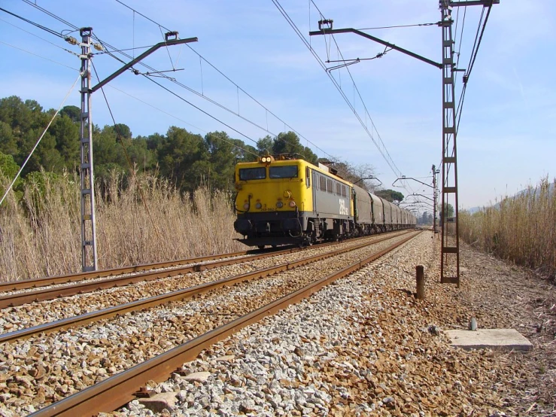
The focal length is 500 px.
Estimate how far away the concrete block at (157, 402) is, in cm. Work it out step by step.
Opposite edges: (139, 402), (177, 398)
Actual span ~ 24.8 cm
Apparent span = sqrt((177 - 139)**2 + (402 - 398)**2) = 38 px
Distance from the camera = focal length * actual span / apparent span = 500 * 24.8 / 38 = 326.3 cm
